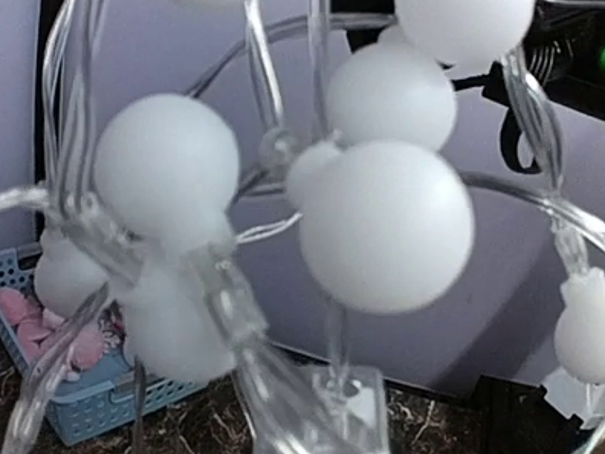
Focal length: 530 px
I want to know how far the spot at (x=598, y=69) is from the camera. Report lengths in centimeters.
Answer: ~20.5 centimeters
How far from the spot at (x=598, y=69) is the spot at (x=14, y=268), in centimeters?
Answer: ~69.4 centimeters
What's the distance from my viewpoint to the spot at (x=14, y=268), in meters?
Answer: ~0.639 meters
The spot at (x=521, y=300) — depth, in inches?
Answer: ~25.5 inches
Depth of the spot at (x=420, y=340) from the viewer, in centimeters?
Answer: ~70.8 centimeters
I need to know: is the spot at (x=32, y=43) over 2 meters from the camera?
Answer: no
